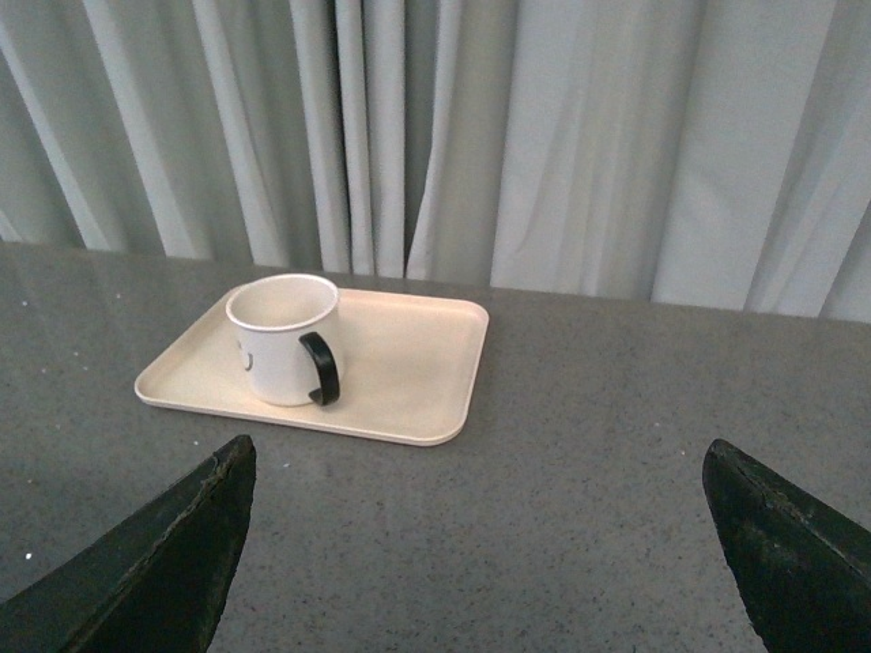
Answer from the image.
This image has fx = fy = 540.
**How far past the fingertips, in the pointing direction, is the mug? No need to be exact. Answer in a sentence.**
It's 37 centimetres.

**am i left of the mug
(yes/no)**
no

